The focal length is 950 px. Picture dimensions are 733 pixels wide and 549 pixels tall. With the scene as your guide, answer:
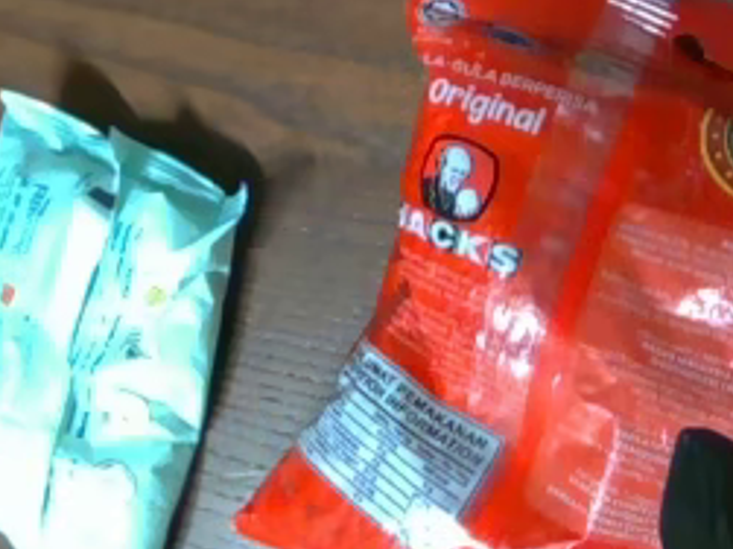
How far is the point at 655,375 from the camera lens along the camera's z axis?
18.8 cm

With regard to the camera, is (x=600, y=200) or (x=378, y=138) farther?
(x=378, y=138)

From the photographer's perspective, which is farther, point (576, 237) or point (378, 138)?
point (378, 138)

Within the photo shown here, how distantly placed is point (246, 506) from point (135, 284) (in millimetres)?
60

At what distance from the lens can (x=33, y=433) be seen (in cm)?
23.7

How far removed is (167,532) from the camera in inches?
10.18

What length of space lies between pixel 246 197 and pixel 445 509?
0.10 meters

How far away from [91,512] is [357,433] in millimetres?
79

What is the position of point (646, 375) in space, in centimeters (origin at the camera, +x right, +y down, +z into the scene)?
(5.0, 1.8, 18.8)

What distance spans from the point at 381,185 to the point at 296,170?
23mm

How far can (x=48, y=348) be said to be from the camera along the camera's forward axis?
0.774 ft

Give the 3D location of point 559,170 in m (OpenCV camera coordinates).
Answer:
(0.036, -0.020, 0.191)

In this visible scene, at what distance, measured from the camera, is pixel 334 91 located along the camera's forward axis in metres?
0.24

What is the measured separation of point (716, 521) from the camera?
0.10m

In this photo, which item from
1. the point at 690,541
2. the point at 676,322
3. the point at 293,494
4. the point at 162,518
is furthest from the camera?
the point at 162,518

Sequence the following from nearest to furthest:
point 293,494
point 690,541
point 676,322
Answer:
point 690,541 < point 676,322 < point 293,494

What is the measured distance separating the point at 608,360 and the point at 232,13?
0.13m

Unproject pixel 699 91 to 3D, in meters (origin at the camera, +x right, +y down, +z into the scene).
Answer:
(0.063, -0.036, 0.194)

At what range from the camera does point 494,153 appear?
0.639 feet

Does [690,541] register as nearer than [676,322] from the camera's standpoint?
Yes

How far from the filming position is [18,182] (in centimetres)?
23.7

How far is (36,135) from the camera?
0.799 ft
